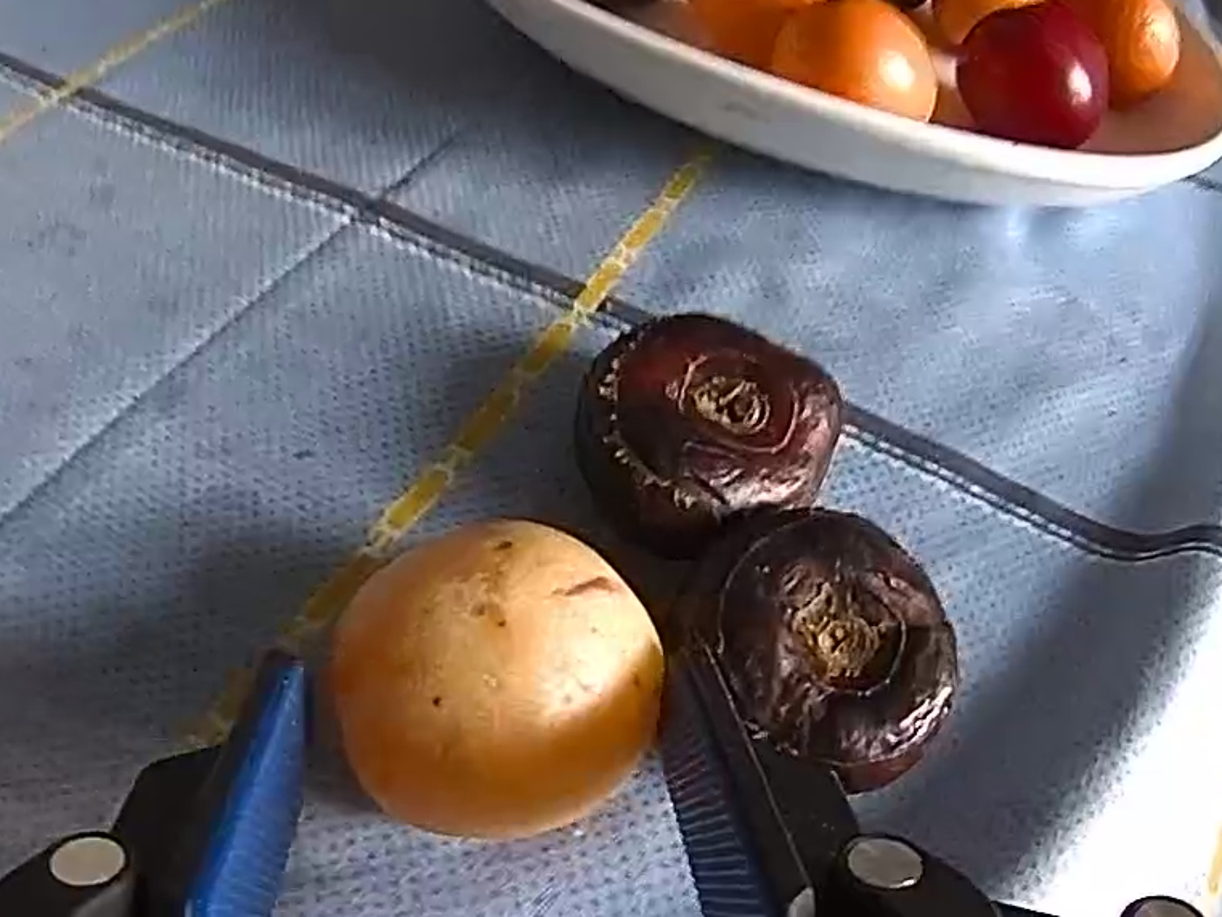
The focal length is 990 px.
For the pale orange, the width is 1.6 inches.
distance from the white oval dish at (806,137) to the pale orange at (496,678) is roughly 5.2 inches
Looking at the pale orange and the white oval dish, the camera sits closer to the pale orange.
